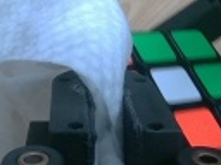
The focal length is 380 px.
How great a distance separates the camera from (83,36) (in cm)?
9.0

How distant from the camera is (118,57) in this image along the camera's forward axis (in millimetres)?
93

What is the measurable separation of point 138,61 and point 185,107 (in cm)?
2.4

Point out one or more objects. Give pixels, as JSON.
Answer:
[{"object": "folded white wipe", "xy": [57, 38]}]

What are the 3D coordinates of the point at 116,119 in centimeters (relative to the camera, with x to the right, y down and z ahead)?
(0.1, 0.9, 8.8)

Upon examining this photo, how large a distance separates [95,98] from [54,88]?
0.43 inches

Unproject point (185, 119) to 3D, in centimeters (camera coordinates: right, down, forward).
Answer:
(2.4, 1.2, 12.5)

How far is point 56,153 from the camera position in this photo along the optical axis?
7.0cm

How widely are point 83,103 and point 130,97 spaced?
12mm

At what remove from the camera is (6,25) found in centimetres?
10.3

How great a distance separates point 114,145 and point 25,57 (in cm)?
3.1

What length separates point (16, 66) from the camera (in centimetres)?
9.6

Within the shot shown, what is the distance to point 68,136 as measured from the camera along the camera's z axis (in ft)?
0.24

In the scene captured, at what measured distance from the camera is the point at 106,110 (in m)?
0.09

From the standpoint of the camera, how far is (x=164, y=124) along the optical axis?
0.08 meters
